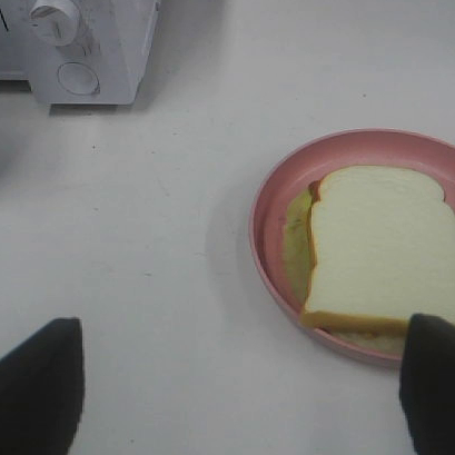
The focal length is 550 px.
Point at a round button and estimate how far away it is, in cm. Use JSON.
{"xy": [78, 78], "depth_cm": 50.0}
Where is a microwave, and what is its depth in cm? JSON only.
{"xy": [68, 30], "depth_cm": 44.3}
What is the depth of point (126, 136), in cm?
51.7
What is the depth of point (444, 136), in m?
0.506
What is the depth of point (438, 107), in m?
0.532
